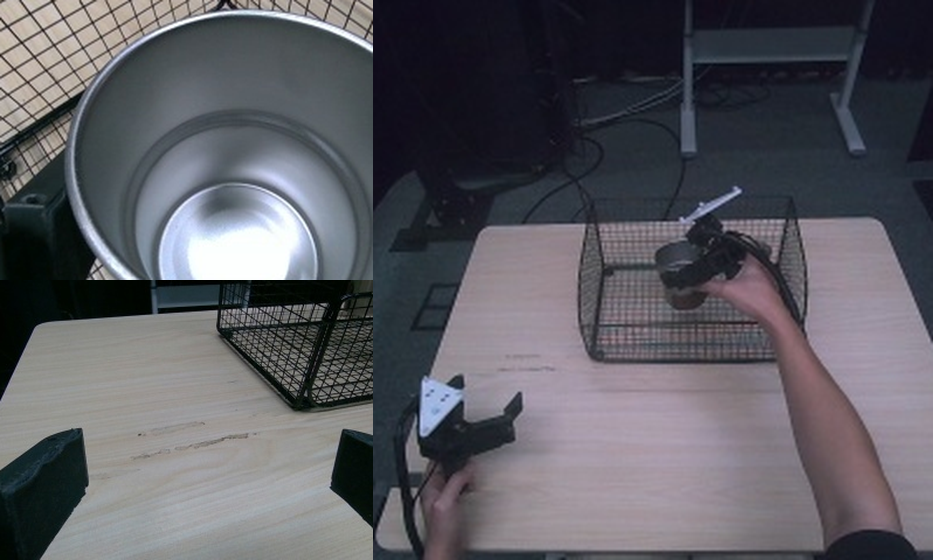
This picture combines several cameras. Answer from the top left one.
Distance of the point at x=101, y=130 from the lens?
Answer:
About 0.081 metres.
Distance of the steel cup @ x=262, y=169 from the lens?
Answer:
About 0.116 metres.
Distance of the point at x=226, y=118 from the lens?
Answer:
About 0.107 metres.
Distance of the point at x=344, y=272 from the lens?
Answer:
About 0.092 metres.
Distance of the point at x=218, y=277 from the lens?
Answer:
About 0.104 metres.
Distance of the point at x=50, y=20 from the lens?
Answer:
About 0.293 metres.
